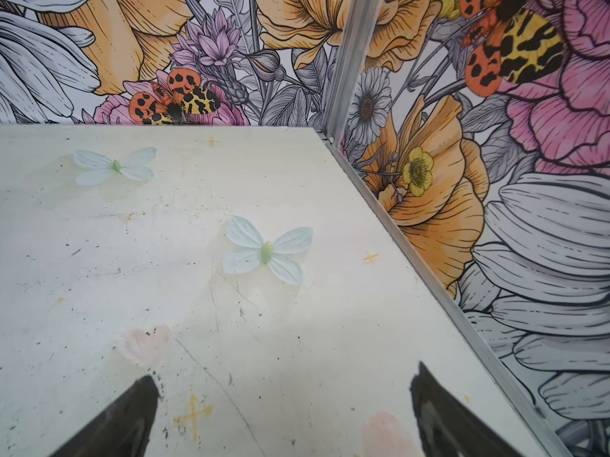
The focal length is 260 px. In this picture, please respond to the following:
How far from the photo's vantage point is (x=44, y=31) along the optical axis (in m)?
0.340

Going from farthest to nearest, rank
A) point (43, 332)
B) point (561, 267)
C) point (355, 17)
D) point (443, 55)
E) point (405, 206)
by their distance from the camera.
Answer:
1. point (355, 17)
2. point (405, 206)
3. point (443, 55)
4. point (561, 267)
5. point (43, 332)

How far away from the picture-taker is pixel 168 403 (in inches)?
6.65

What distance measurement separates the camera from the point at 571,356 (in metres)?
0.245

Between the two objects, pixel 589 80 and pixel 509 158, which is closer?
pixel 589 80

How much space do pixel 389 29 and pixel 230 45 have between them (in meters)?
0.252

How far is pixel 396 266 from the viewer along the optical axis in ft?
0.979

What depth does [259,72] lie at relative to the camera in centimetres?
47.1

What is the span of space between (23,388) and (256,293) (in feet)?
0.566

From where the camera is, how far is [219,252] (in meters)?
0.262

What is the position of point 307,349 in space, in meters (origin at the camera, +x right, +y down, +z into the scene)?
(0.001, 0.096, 0.215)

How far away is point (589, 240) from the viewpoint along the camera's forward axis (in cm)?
23.0

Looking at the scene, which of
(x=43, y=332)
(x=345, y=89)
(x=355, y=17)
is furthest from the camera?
(x=345, y=89)

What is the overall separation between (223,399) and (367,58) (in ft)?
1.667

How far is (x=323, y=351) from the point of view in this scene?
0.217m

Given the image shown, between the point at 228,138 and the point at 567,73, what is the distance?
0.381 m

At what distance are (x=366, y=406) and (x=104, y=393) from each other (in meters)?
0.189

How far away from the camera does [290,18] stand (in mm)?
435

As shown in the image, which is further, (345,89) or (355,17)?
(345,89)

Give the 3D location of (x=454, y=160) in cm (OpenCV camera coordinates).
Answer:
(18.3, -7.8, 34.0)

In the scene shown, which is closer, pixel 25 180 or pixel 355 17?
pixel 25 180

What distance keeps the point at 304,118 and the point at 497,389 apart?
0.503m

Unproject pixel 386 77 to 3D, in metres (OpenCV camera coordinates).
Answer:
(0.128, -0.225, 0.434)
